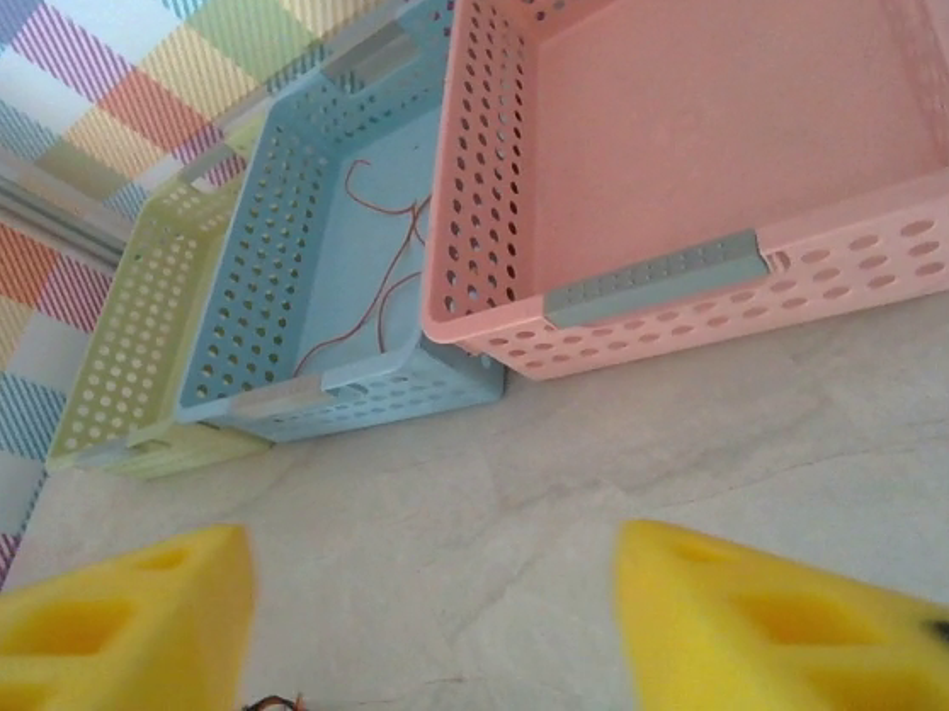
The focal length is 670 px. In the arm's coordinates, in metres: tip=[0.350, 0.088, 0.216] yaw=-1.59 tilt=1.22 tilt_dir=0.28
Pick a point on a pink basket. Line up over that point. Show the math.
Pink basket: pixel (706, 136)
Going straight down, the gripper lands at: (825, 706)
Error right in the image ≈ 0.034 m, after correcting for the viewing angle (in raw pixels, the point is left of the landing spot)
Error up in the image ≈ 0.253 m
Image right, in the arm's axes = (cos(yaw), sin(yaw)) = (cos(-1.59), sin(-1.59)) = (-0.019, -1.000)
Image up, in the arm's axes = (-sin(yaw), cos(yaw)) = (1.000, -0.019)
Move = error right * image right + error up * image up = 0.034 * (-0.019, -1.000) + 0.253 * (1.000, -0.019) = (0.252, -0.039) m
Target = tip + move = (0.350, 0.088) + (0.252, -0.039) = (0.602, 0.049) m
Distance to move = sqrt(0.252^2 + (-0.039)^2) = 0.255 m
Lined up to begin with (within 0.02 m)? 0.255 >= 0.02, so no
